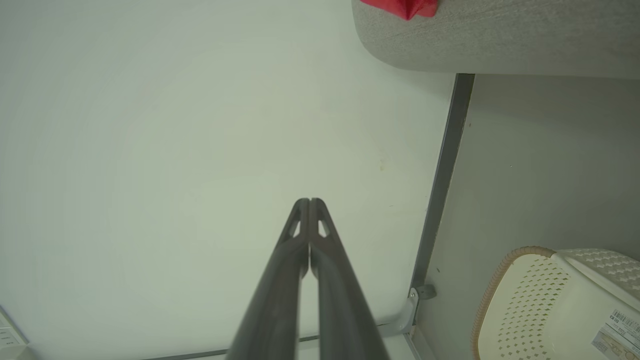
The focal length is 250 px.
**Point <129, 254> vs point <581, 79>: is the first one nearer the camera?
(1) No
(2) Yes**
1

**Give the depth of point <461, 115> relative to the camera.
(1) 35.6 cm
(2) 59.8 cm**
2

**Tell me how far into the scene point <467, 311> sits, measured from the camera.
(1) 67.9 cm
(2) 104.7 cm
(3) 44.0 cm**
1

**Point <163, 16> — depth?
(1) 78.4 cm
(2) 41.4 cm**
2

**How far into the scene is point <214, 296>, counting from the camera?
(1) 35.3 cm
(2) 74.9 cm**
2

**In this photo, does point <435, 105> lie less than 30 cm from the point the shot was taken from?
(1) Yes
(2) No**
2

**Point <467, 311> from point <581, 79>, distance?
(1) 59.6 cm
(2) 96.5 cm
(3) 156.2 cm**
1

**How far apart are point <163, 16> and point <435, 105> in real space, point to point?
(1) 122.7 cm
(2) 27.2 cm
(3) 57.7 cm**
3

